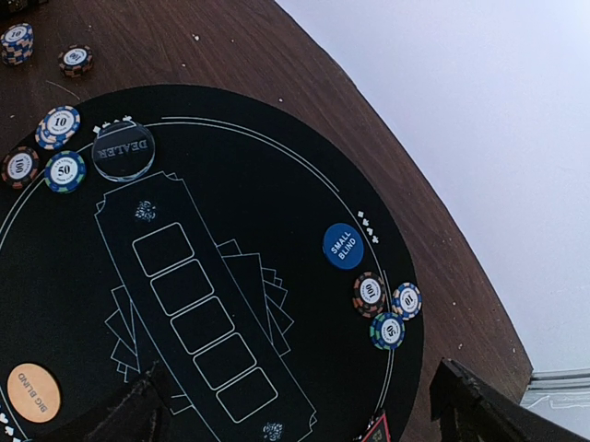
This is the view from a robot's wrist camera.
- Distance from camera: which is greater, the point at (487,403) or the point at (332,18)?
- Out of the point at (487,403) and the point at (332,18), the one further from the camera is the point at (332,18).
- Depth of the point at (517,323) from the viewer in inches? Roughly is fine.
- Looking through the camera, the point at (517,323) is about 17 inches away.
- Camera distance of the point at (387,346) in inches? Roughly is fine.
- Looking through the camera, the point at (387,346) is about 12 inches away.
- Measured from the camera, is the point at (252,187) farther than the point at (447,423)? Write 1 for yes and 0 for no.
- 1
- Compute the depth of the point at (450,104) in camera coordinates. Use inches. Roughly is fine.
- In this image, the depth of the point at (450,104) is roughly 14 inches.
